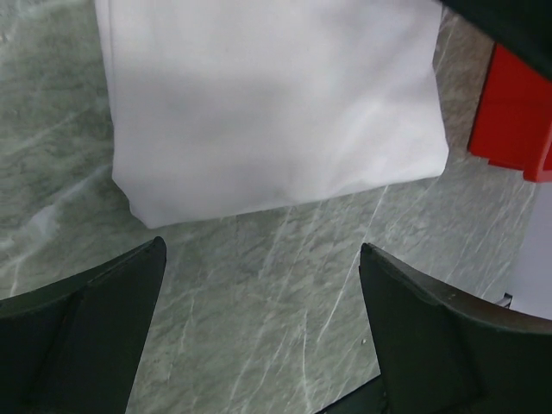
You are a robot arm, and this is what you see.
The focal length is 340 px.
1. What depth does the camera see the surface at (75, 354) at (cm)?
8.3 cm
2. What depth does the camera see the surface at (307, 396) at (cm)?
35.5 cm
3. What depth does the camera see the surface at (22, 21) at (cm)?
14.2 cm
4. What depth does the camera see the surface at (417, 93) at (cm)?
24.9 cm
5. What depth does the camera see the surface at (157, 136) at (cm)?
17.4 cm
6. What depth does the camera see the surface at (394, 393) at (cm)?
10.5 cm
